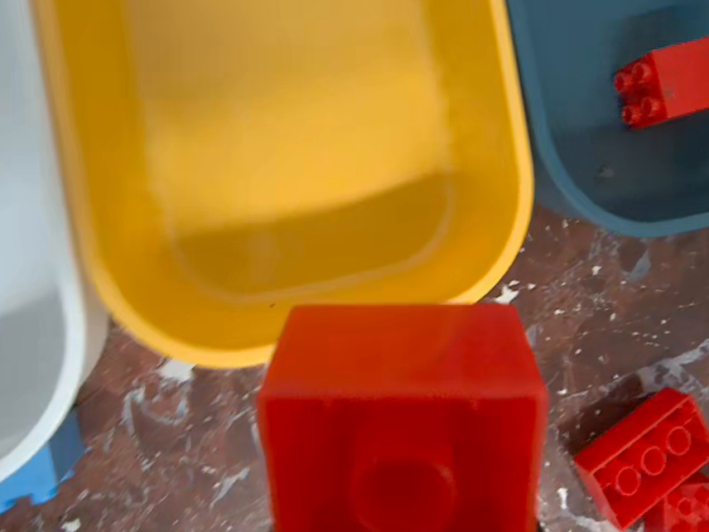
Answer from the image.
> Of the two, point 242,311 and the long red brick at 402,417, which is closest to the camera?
The long red brick at 402,417.
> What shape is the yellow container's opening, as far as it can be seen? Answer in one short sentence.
It looks like a rectangle with rounded corners.
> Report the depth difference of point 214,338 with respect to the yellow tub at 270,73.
Approx. -0.05 metres.
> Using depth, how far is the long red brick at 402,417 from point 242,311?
Approx. 0.20 metres.
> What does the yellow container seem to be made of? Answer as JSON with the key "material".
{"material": "plastic"}
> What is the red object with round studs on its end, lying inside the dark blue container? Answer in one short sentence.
It is a toy building brick.
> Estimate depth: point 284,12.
Approx. 0.26 metres.
